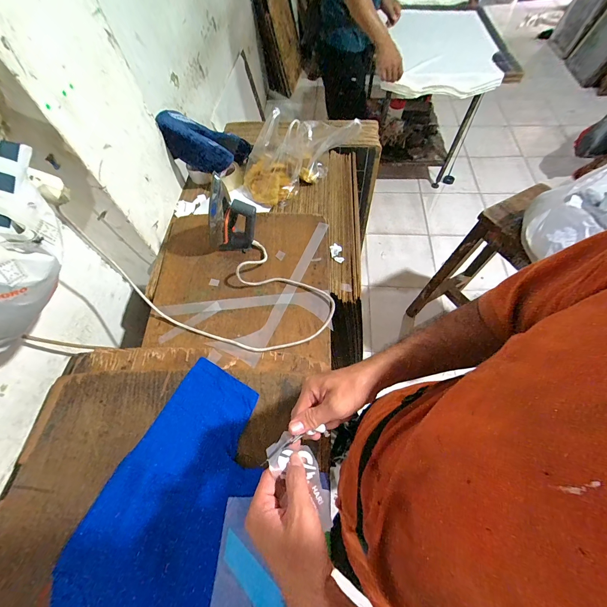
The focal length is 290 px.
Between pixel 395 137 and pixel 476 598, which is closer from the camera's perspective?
pixel 476 598

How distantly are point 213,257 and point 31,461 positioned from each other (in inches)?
22.79

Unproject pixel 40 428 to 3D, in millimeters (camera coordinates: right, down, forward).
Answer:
(-581, 276, 631)

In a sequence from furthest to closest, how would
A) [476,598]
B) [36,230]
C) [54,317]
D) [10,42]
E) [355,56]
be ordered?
1. [355,56]
2. [54,317]
3. [10,42]
4. [36,230]
5. [476,598]

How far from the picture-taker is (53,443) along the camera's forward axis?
59.1cm

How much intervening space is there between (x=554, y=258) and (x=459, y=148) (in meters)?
2.140

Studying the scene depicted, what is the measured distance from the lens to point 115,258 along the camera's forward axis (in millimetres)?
834

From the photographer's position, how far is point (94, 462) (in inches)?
22.44

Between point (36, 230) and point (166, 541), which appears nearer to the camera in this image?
point (36, 230)

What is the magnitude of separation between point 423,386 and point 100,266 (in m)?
0.912

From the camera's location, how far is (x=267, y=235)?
2.638ft

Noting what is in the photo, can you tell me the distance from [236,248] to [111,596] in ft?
2.369

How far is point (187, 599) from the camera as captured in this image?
1.555ft

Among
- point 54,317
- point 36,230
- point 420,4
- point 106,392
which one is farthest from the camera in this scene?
point 420,4

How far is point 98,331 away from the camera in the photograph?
830mm

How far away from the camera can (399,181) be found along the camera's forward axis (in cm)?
207.3

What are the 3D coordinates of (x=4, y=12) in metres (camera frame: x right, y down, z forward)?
(-0.435, -0.423, 0.417)

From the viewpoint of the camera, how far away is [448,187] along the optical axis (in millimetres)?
2016

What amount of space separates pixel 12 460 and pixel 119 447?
0.869 feet

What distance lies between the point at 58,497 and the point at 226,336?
1.406 ft

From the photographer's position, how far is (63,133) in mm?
516

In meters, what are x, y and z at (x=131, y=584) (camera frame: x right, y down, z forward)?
(-0.290, 0.474, 0.484)
